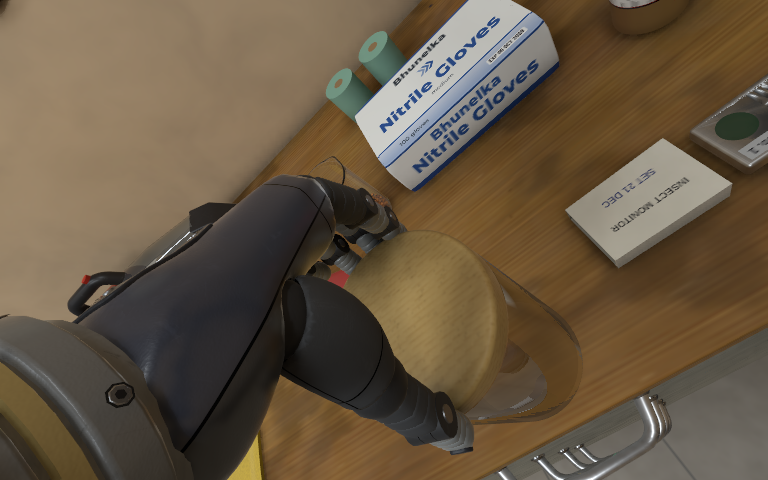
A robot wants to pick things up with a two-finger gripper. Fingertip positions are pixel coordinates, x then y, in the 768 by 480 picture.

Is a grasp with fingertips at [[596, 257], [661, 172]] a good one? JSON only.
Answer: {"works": false, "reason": "finger_hits_object"}

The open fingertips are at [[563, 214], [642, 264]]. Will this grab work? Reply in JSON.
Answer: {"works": true}

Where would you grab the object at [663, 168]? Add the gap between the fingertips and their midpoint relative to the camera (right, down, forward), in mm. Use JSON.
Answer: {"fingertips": [[604, 176], [684, 242]], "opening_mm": 83, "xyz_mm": [211, -28, 302]}

